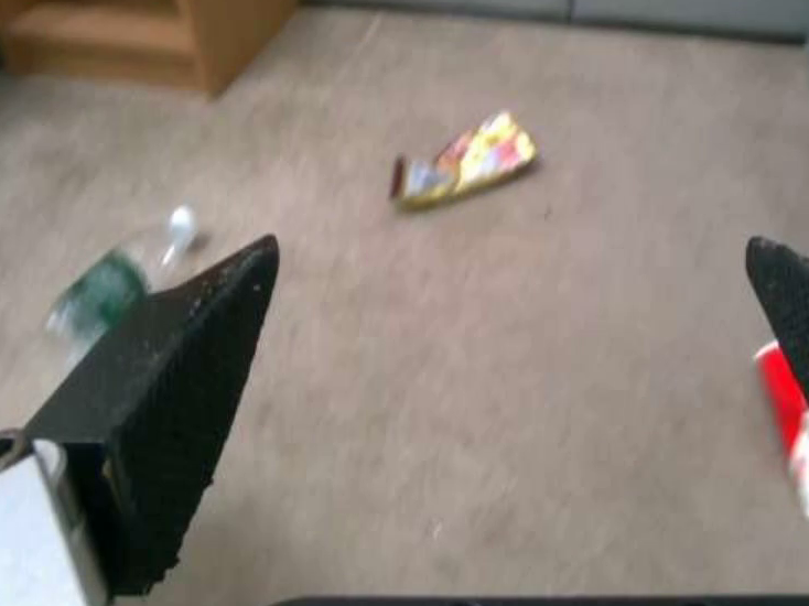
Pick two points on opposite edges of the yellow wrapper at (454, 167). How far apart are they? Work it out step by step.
Physical size ≈ 21.7 cm
Edge pixels: (391, 196), (528, 135)
Size in pixels = √((528 − 391)² + (196 − 135)²) = 150 px
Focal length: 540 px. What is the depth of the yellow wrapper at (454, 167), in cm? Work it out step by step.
Distance from the camera = focal length × physical size ÷ size in pixels = 540 × 21.7 ÷ 150 = 78.1 cm
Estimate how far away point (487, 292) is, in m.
0.620
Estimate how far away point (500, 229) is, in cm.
69.2
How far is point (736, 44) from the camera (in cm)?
102.2
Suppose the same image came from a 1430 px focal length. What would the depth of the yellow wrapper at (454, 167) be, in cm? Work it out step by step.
Distance from the camera = focal length × physical size ÷ size in pixels = 1430 × 21.7 ÷ 150 = 206.9 cm
